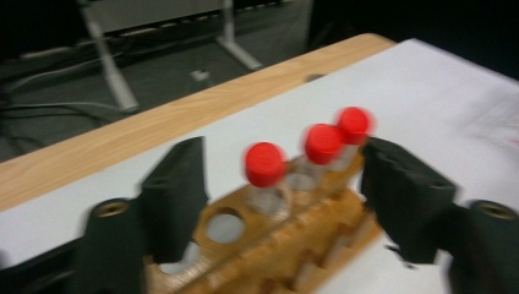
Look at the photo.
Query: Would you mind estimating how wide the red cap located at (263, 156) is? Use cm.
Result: ~1.8 cm
